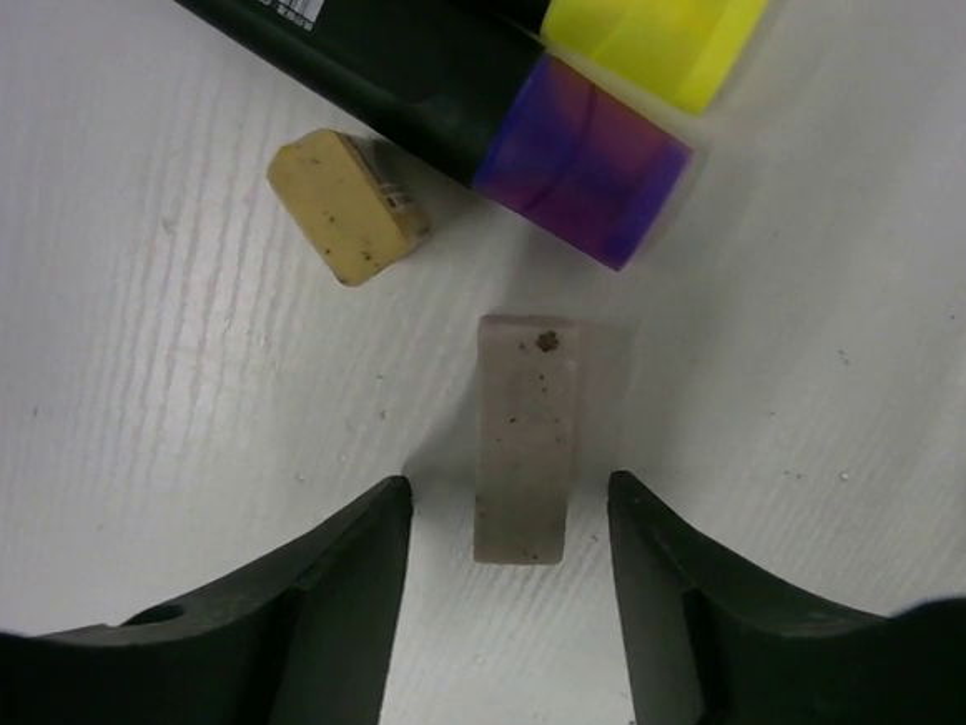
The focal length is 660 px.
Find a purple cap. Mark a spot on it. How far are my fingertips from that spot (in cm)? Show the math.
Where the fingertips would meet: at (509, 488), depth ≈ 14.9 cm
Purple cap: at (574, 162), depth ≈ 11.4 cm
Ahead = object depth - fingertip depth = 11.4 - 14.9 = -3.5 cm
Right of the fingertips ≈ 1.3 cm
Down from the fingertips ≈ -6.1 cm
Straight-line distance = √(ahead² + right² + down²) = √((-3.5)² + 1.3² + (-6.1)²) = 7.2 cm
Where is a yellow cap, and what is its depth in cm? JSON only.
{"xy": [679, 49], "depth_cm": 11.0}
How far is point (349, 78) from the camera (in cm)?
11.0
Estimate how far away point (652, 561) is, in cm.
9.4
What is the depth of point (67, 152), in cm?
12.6
